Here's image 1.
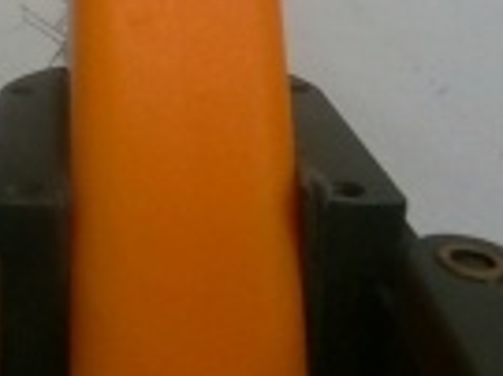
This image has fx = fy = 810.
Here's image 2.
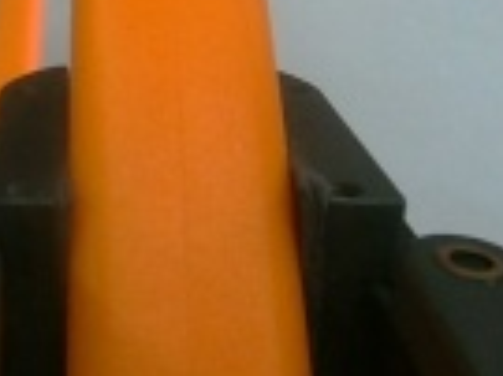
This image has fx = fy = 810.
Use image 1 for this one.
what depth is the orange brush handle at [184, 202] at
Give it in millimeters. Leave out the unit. 81
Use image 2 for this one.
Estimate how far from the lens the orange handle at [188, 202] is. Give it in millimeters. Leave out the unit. 83
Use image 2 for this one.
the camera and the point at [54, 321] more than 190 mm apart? Nope
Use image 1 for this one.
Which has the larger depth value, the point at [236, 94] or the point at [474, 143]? point at [474, 143]
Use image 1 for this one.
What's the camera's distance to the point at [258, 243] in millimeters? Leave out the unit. 82
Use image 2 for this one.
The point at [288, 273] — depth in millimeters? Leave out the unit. 83
